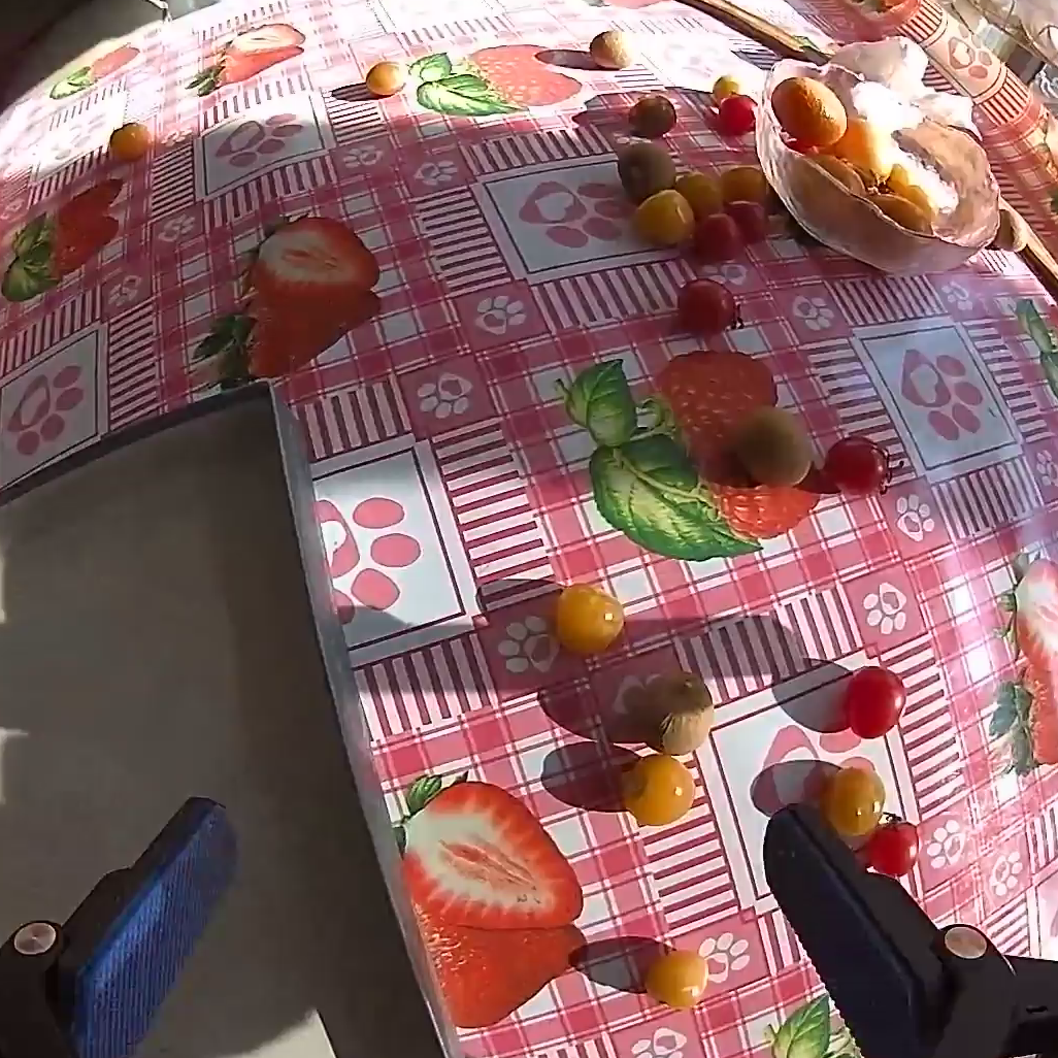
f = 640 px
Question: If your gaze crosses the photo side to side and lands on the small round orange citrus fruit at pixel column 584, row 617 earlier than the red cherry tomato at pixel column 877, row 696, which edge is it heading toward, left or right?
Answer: right

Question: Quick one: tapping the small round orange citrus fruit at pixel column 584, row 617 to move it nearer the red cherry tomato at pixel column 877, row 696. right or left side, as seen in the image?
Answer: left

